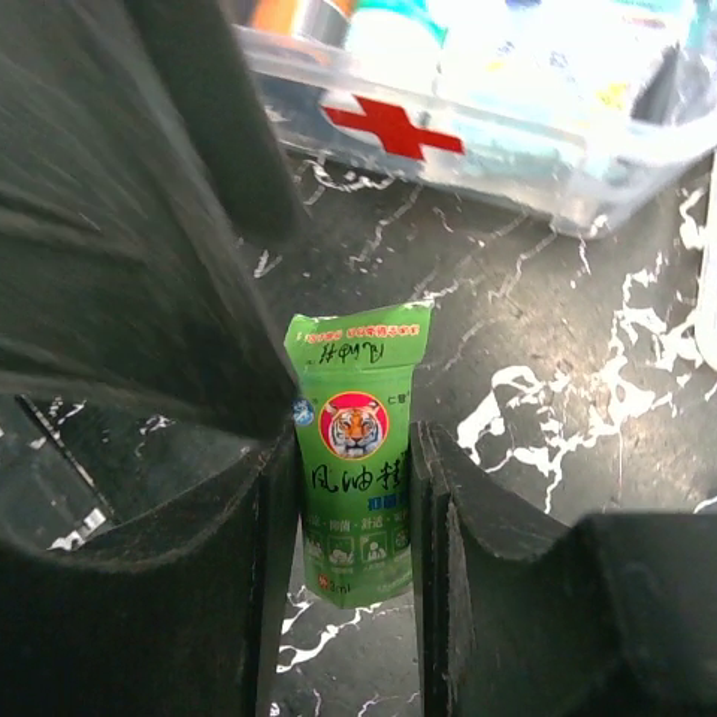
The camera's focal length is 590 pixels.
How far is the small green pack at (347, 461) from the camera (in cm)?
13.3
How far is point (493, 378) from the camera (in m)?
0.283
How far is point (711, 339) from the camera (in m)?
0.268
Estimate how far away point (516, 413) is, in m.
0.282
